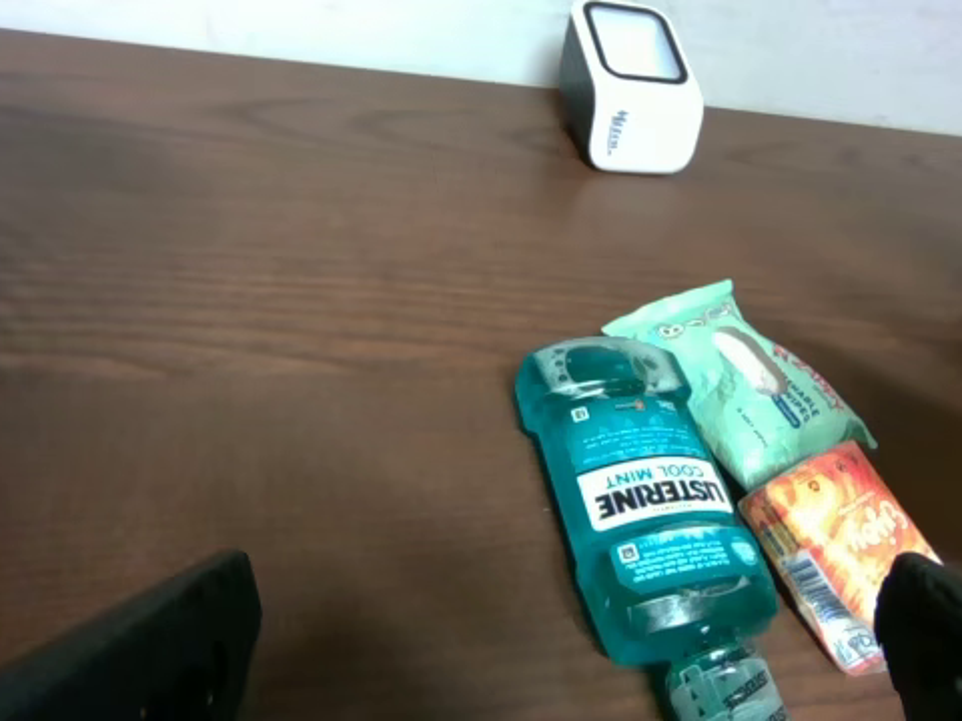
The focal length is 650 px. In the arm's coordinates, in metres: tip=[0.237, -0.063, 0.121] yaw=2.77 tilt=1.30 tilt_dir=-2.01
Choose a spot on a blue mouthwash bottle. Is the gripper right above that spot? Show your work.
Blue mouthwash bottle: at (672, 571)
Where the gripper would land: below the image
Offset right in the image ≈ 0.058 m
Offset up in the image ≈ 0.062 m
Image right, in the arm's axes = (cos(yaw), sin(yaw)) = (cos(2.77), sin(2.77)) = (-0.932, 0.363)
Image up, in the arm's axes = (-sin(yaw), cos(yaw)) = (-0.363, -0.932)
Move = offset right × image right + offset up × image up = 0.058 × (-0.932, 0.363) + 0.062 × (-0.363, -0.932) = (-0.077, -0.037) m
New position = tip + move = (0.237, -0.063) + (-0.077, -0.037) = (0.160, -0.100) m
Distance to move = √((-0.077)² + (-0.037)²) = 0.085 m
Lined up (within 0.02 m)? 0.085 ≥ 0.02, so no
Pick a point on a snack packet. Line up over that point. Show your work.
Snack packet: at (832, 527)
Where the gripper would land: below the image
Offset right in the image ≈ 0.123 m
Offset up in the image ≈ 0.087 m
Image right, in the arm's axes = (cos(yaw), sin(yaw)) = (cos(2.77), sin(2.77)) = (-0.932, 0.363)
Image up, in the arm's axes = (-sin(yaw), cos(yaw)) = (-0.363, -0.932)
Move = offset right × image right + offset up × image up = 0.123 × (-0.932, 0.363) + 0.087 × (-0.363, -0.932) = (-0.146, -0.036) m
New position = tip + move = (0.237, -0.063) + (-0.146, -0.036) = (0.091, -0.099) m
Distance to move = √((-0.146)² + (-0.036)²) = 0.150 m
Already lined up (within 0.02 m)? 0.150 ≥ 0.02, so no
